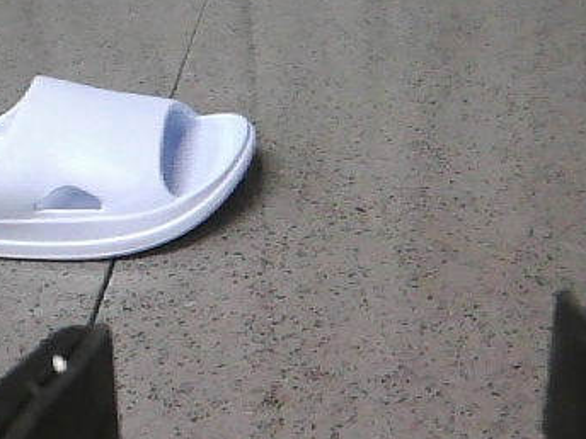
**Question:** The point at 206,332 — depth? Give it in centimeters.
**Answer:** 38.3

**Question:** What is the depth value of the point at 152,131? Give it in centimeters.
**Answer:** 43.9

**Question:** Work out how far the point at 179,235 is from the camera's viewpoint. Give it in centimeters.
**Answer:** 43.8

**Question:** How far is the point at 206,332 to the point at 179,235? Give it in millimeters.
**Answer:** 73

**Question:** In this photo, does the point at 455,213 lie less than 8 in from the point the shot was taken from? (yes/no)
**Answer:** No

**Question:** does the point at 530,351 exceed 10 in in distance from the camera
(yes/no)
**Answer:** Yes

